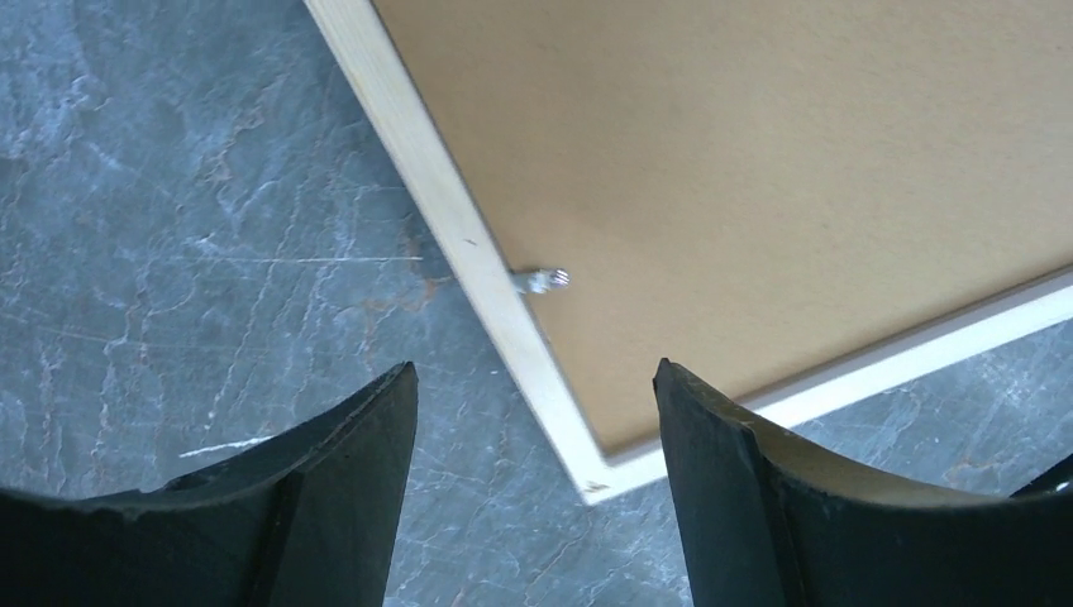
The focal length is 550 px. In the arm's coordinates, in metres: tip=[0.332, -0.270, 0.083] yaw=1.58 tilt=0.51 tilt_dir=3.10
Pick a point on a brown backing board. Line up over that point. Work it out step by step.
Brown backing board: pixel (780, 165)
Spot straight below the gripper: (534, 297)
Gap right in the picture ≈ 0.086 m
Gap up in the picture ≈ 0.047 m
Picture right, in the arm's axes = (cos(yaw), sin(yaw)) = (cos(1.58), sin(1.58)) = (-0.009, 1.000)
Picture up, in the arm's axes = (-sin(yaw), cos(yaw)) = (-1.000, -0.009)
Move = gap right × picture right + gap up × picture up = 0.086 × (-0.009, 1.000) + 0.047 × (-1.000, -0.009) = (-0.048, 0.086) m
Target = tip + move = (0.332, -0.270) + (-0.048, 0.086) = (0.284, -0.184) m
Length of the move = √((-0.048)² + 0.086²) = 0.098 m
Lined up before the move (within 0.02 m)? 0.098 ≥ 0.02, so no
